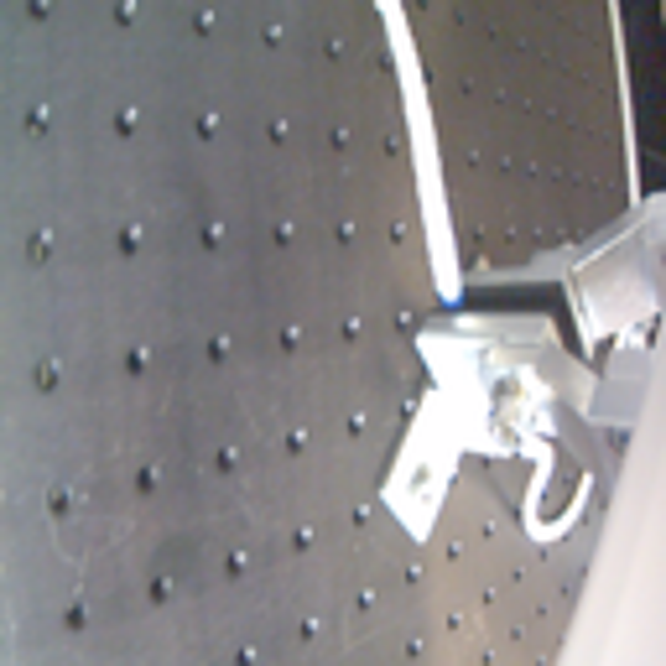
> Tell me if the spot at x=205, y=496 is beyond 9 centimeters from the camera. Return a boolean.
True
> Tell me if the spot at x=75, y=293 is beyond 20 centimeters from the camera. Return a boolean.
False
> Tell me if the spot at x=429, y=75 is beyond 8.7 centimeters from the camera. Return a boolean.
True
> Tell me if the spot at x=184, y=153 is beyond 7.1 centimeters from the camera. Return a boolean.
True
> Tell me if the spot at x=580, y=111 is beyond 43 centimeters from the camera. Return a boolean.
False
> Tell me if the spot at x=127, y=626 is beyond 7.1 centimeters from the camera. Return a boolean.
True
